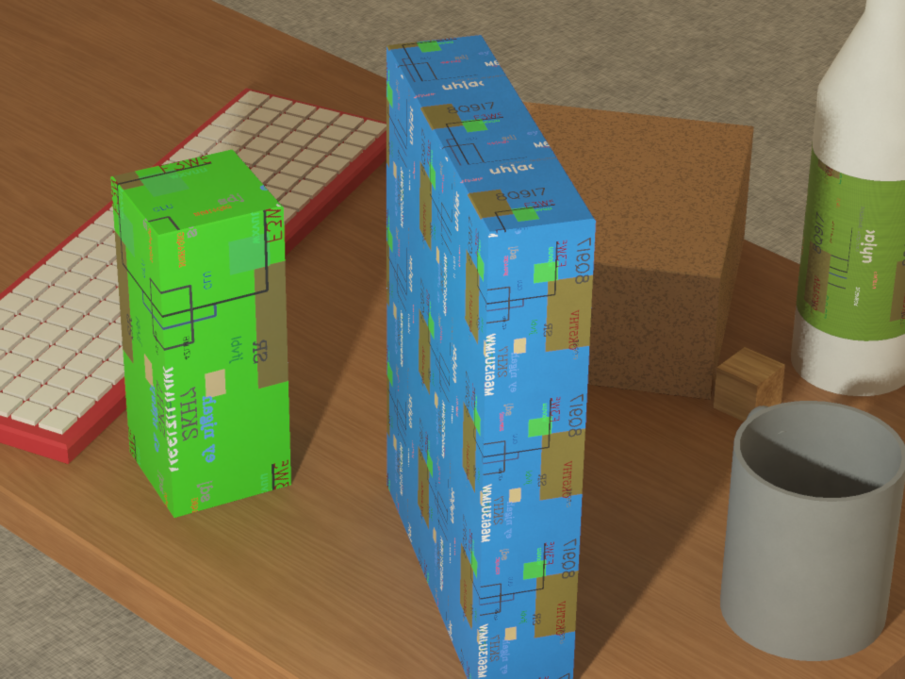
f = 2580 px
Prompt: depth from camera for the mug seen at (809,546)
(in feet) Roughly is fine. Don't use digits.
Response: Four feet.

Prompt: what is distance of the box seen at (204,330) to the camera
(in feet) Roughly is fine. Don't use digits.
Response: Five feet.

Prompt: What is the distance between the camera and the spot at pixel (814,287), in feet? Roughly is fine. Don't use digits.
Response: Five feet.

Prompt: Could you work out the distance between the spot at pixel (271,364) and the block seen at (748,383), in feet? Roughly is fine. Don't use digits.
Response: One foot.

